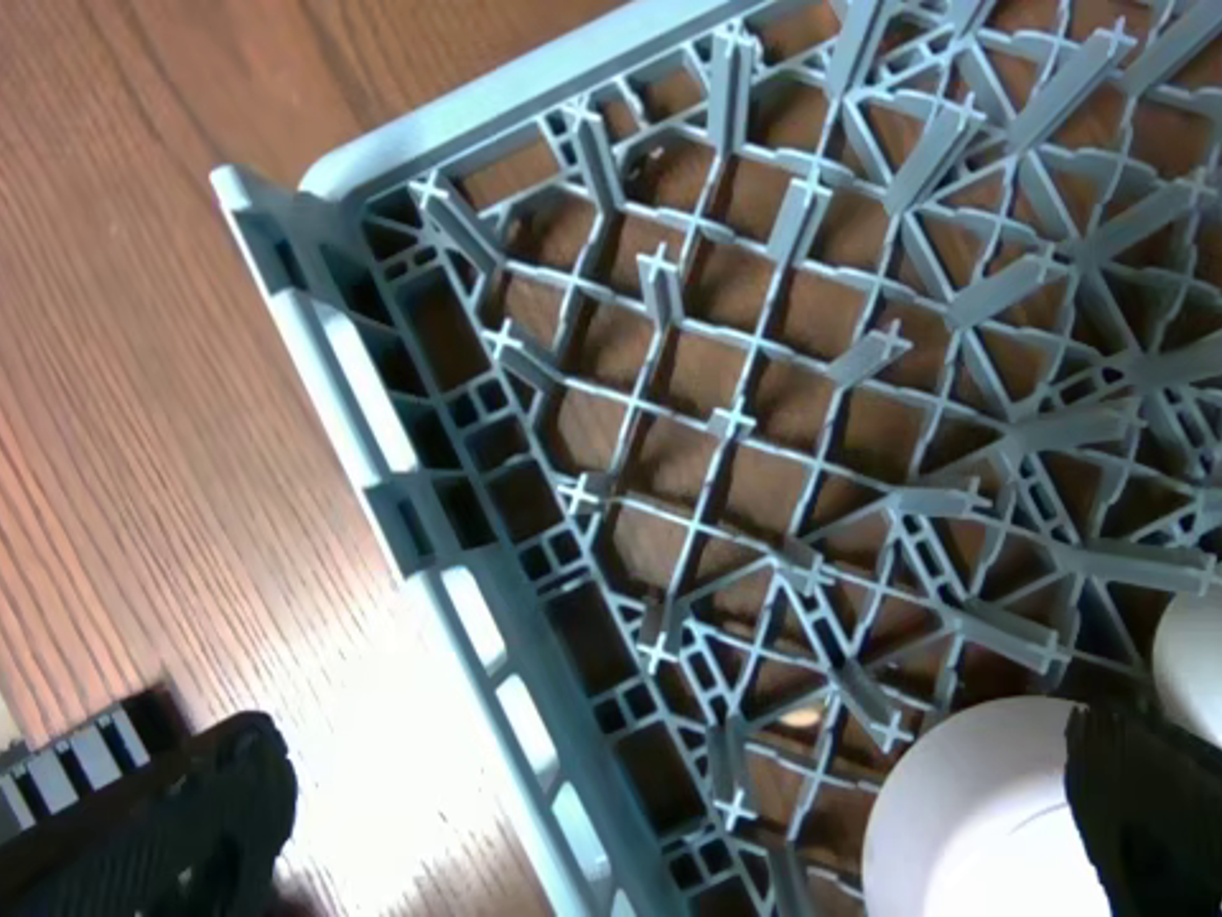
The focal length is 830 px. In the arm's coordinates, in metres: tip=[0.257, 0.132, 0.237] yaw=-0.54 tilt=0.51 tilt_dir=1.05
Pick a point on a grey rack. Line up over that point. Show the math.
Grey rack: pixel (686, 459)
Spot straight below the gripper: (666, 581)
Error right in the picture ≈ 0.008 m
Error up in the picture ≈ 0.048 m
Picture right, in the arm's axes = (cos(yaw), sin(yaw)) = (cos(-0.54), sin(-0.54)) = (0.858, -0.514)
Picture up, in the arm's axes = (-sin(yaw), cos(yaw)) = (0.514, 0.858)
Move = error right × picture right + error up × picture up = 0.008 × (0.858, -0.514) + 0.048 × (0.514, 0.858) = (0.032, 0.037) m
Goal = tip + move = (0.257, 0.132) + (0.032, 0.037) = (0.289, 0.169) m
Length of the move = √(0.032² + 0.037²) = 0.049 m
Lined up before the move (within 0.02 m)? 0.049 ≥ 0.02, so no
